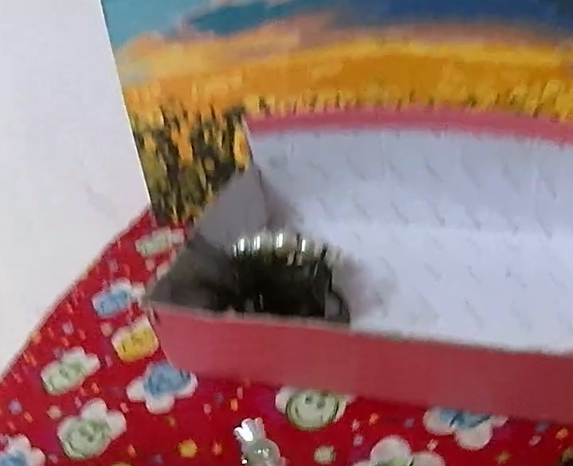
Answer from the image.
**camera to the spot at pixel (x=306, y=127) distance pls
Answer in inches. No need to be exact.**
Along the camera's viewing axis, the spot at pixel (x=306, y=127) is 13 inches out.

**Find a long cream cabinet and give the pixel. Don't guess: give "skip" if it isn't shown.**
skip

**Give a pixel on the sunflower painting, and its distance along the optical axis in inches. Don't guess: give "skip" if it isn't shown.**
(x=434, y=13), 11 inches

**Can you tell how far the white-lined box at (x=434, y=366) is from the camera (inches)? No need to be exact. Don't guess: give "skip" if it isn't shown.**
Judging by eye, the white-lined box at (x=434, y=366) is 7 inches from the camera.

